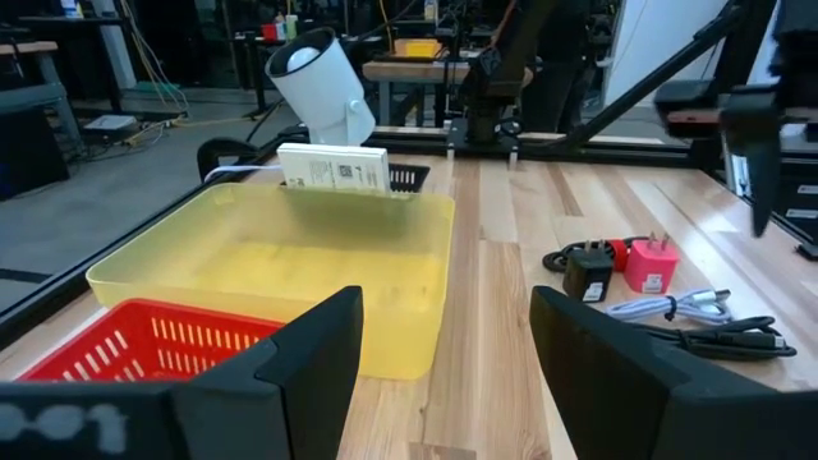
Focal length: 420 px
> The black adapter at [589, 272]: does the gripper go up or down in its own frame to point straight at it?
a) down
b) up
a)
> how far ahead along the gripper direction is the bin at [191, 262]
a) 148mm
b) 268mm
b)
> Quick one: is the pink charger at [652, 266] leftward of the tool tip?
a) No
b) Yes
a)
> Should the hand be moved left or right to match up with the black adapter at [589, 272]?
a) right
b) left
a)
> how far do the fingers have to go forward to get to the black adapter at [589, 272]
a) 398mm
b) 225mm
b)
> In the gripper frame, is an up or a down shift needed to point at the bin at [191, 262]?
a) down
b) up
a)
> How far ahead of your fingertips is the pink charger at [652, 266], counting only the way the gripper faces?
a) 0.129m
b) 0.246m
b)
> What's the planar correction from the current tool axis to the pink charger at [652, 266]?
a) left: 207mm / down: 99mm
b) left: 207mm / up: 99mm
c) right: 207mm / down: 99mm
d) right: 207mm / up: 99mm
c)
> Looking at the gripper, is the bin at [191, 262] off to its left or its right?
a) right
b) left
b)
